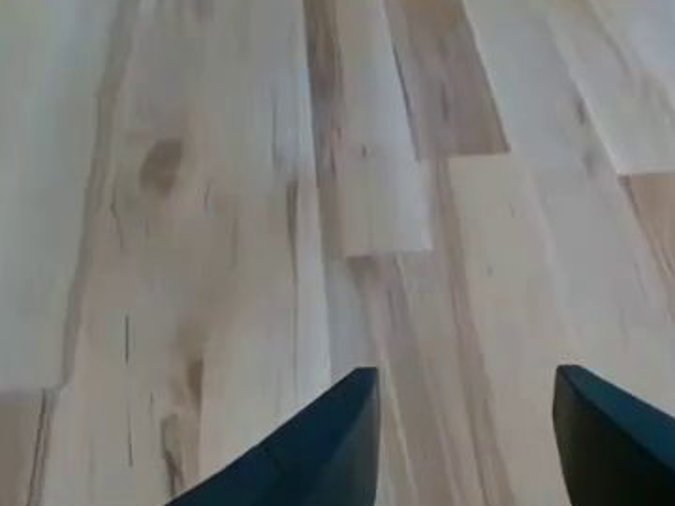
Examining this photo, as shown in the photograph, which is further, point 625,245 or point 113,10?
point 113,10

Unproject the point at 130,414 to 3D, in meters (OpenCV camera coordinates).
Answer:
(-0.067, 0.053, 0.207)

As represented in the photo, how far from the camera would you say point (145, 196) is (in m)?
0.264

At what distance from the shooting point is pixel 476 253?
0.781 ft

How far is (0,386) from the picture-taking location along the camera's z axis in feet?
0.709

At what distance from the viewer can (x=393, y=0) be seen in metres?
0.342

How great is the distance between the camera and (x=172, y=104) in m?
0.298

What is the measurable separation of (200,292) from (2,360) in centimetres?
6.9

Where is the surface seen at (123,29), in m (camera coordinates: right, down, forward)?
(-0.108, -0.114, 0.335)

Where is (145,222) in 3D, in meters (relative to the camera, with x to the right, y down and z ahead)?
(-0.075, -0.012, 0.256)

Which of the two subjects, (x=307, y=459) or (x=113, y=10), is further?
(x=113, y=10)

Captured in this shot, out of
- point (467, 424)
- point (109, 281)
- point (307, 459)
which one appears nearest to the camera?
point (307, 459)

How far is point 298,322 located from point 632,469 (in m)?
0.161

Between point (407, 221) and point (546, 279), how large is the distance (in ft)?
0.198

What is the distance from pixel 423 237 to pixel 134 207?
11.8 centimetres

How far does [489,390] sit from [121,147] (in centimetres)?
18.9

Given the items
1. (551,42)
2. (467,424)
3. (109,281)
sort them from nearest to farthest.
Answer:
(467,424) < (109,281) < (551,42)

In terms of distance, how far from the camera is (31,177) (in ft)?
0.898

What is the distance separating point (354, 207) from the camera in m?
0.255

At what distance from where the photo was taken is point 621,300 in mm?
221

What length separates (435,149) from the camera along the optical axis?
0.273 m

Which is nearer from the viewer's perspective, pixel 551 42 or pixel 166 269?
pixel 166 269

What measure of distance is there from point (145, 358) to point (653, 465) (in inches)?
7.27
